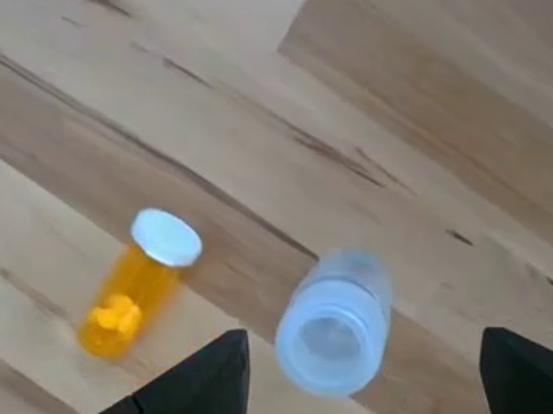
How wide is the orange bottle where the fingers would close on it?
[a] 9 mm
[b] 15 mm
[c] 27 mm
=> c
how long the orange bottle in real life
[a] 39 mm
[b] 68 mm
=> b
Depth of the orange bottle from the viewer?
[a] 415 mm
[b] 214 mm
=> b
